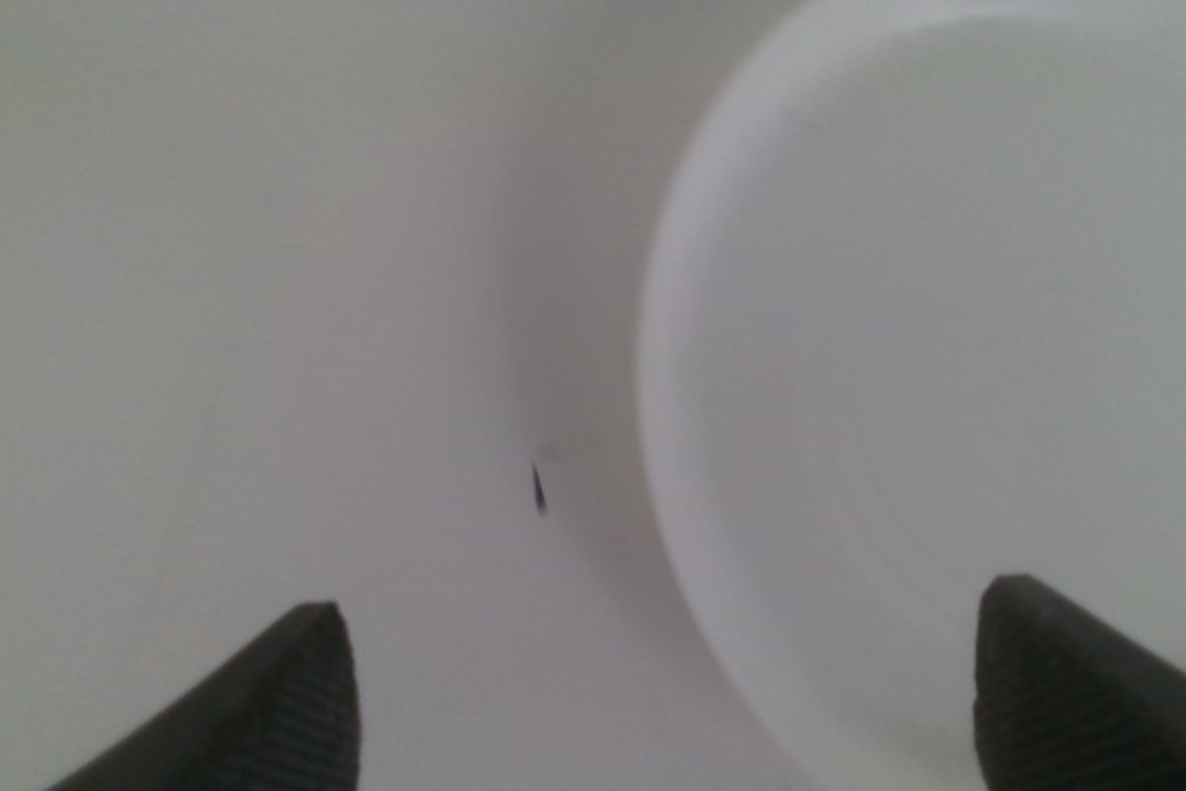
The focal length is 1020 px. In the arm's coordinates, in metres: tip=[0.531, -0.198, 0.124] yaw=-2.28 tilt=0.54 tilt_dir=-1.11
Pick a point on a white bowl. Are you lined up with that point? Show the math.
White bowl: at (1004, 360)
Going straight down, the gripper lands at: (561, 618)
Gap right in the image: about 0.101 m
Gap up in the image: about 0.053 m
Image right, in the arm's axes = (cos(yaw), sin(yaw)) = (cos(-2.28), sin(-2.28)) = (-0.651, -0.759)
Image up, in the arm's axes = (-sin(yaw), cos(yaw)) = (0.759, -0.651)
Move = gap right * image right + gap up * image up = 0.101 * (-0.651, -0.759) + 0.053 * (0.759, -0.651) = (-0.026, -0.111) m
New position = tip + move = (0.531, -0.198) + (-0.026, -0.111) = (0.505, -0.309) m
Distance to move = sqrt((-0.026)^2 + (-0.111)^2) = 0.114 m
Lined up (within 0.02 m)? 0.114 >= 0.02, so no
